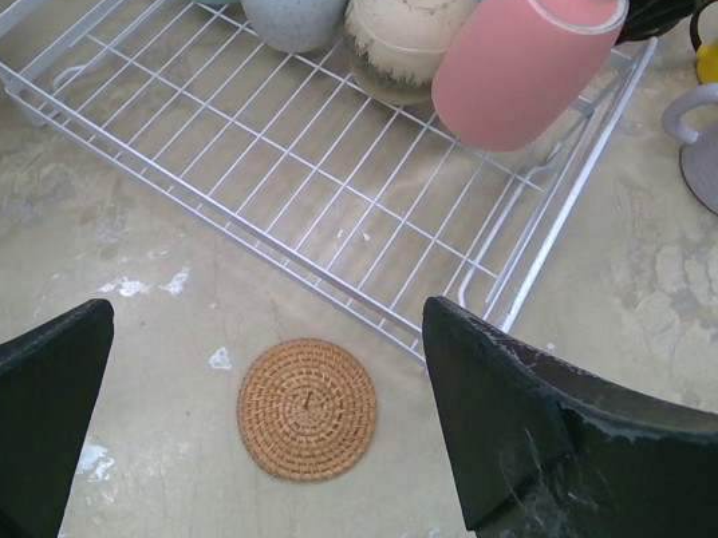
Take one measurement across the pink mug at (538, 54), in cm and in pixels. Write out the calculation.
True size ≈ 7.6 cm
Edges: (477, 6), (582, 90)
Size in pixels = √((582 - 477)² + (90 - 6)²) = 134 px
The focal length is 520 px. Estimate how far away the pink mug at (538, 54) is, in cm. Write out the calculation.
Distance from the camera = focal length × true size / size in pixels = 520 × 7.6 / 134 = 29.5 cm
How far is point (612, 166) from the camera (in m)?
0.465
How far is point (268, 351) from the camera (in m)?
0.389
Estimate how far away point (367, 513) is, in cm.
35.3
